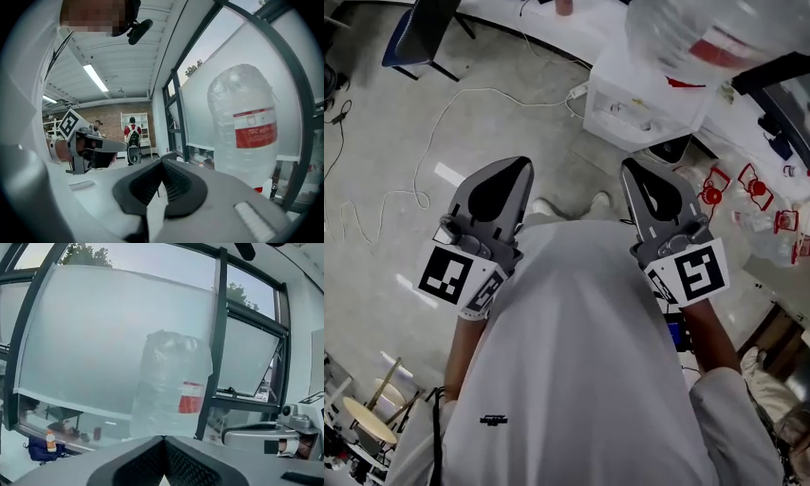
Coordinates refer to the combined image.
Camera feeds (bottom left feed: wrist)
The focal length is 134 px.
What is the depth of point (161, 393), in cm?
41.3
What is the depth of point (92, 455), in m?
0.070
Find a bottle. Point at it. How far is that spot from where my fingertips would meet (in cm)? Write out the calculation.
Where the fingertips would meet: at (174, 431), depth: about 11.0 cm
Bottle: at (172, 383), depth: about 41.2 cm
Forward = object depth - fingertip depth = 41.2 - 11.0 = 30.2 cm
Right of the fingertips: about 1.3 cm
Down from the fingertips: about -1.3 cm
Total distance = sqrt(forward^2 + right^2 + down^2) = sqrt(30.2^2 + 1.3^2 + (-1.3)^2) = 30.3 cm
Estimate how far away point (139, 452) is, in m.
0.079
